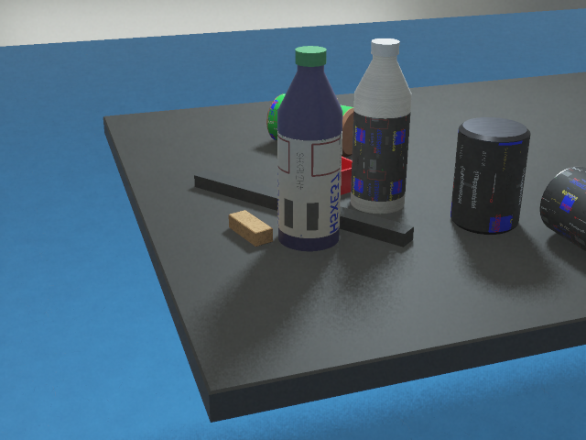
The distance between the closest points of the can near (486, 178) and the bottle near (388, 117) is 5.6cm.
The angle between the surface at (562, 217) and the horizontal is 89°.
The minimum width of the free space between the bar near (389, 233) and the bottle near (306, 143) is 0.5cm.
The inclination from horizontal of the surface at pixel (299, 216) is 90°.
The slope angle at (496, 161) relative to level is 90°.
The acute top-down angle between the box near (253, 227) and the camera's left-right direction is 56°.
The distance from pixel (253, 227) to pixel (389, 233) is 14.2cm.
